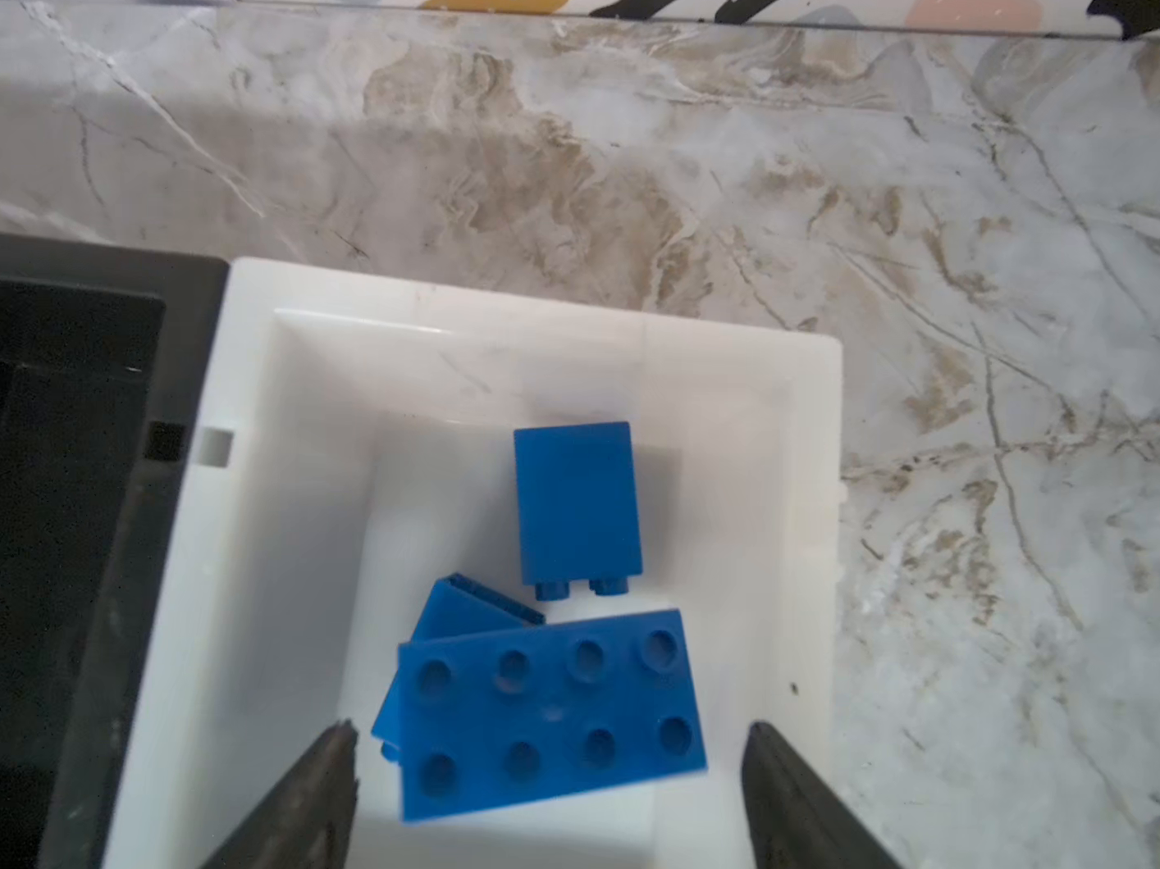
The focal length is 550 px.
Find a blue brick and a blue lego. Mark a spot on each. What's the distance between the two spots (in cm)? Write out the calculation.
Blue brick: at (466, 608), depth: about 13.7 cm
Blue lego: at (554, 711), depth: about 10.7 cm
Offset in the image plane: about 2.4 cm
Depth offset = 13.7 - 10.7 = 3.0 cm
Straight-line distance = sqrt(offset in the image plane^2 + depth offset^2) = sqrt(2.4^2 + 3.0^2) = 3.8 cm
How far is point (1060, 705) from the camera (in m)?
0.173
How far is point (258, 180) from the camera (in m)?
0.195
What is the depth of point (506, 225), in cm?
19.4
